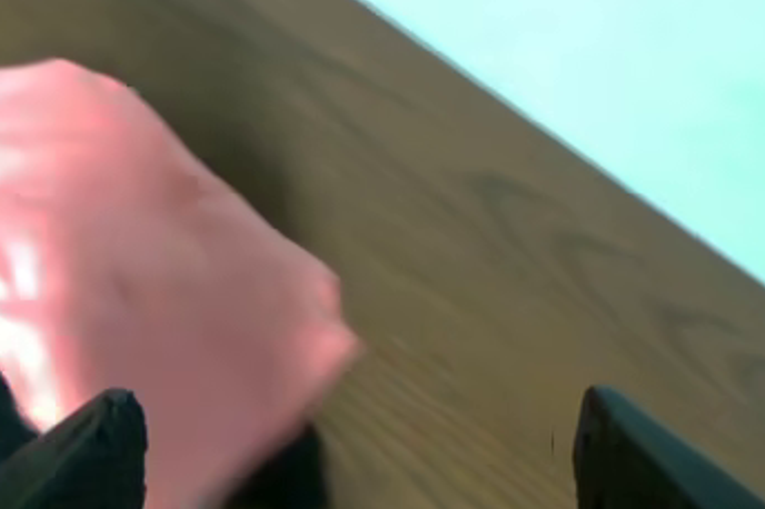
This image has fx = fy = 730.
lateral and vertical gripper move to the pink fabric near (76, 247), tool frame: left: 105 mm and down: 80 mm
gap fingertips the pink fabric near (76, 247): 214 mm
